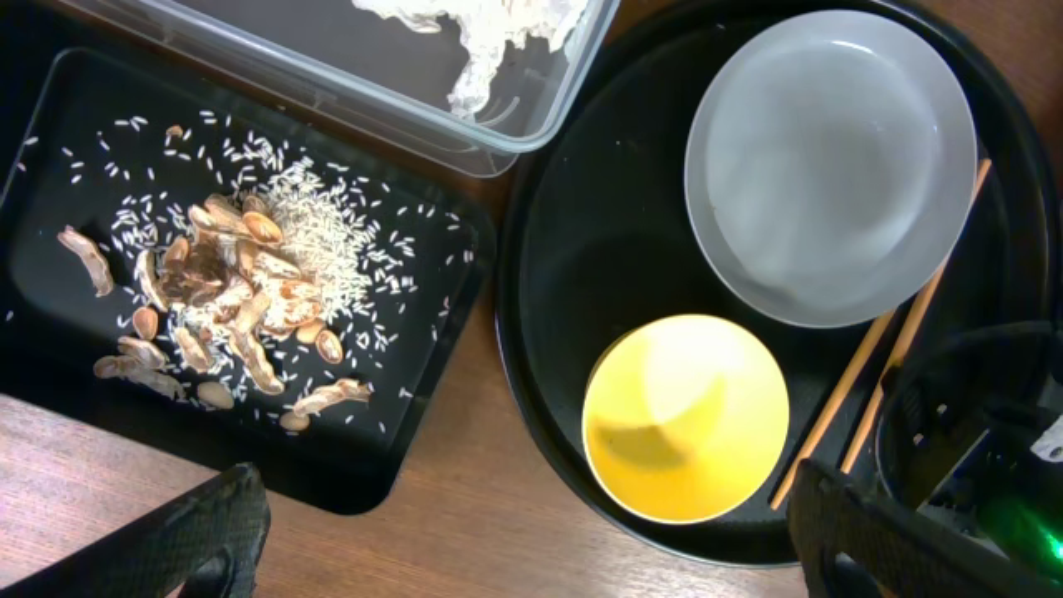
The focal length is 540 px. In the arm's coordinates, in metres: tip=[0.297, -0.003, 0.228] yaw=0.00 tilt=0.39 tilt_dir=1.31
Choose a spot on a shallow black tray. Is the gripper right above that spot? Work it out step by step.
Shallow black tray: pixel (329, 465)
Going straight down, the gripper lands at: (493, 326)
Offset right in the image: about -0.099 m
Offset up in the image: about -0.085 m
Image right, in the arm's axes = (cos(yaw), sin(yaw)) = (cos(0.00), sin(0.00)) = (1.000, 0.000)
Image up, in the arm's axes = (-sin(yaw), cos(yaw)) = (0.000, 1.000)
Move = offset right * image right + offset up * image up = -0.099 * (1.000, 0.000) + (-0.085) * (0.000, 1.000) = (-0.099, -0.085) m
Target = tip + move = (0.297, -0.003) + (-0.099, -0.085) = (0.198, -0.088) m
Distance to move = sqrt((-0.099)^2 + (-0.085)^2) = 0.130 m
Lined up (within 0.02 m)? 0.130 >= 0.02, so no
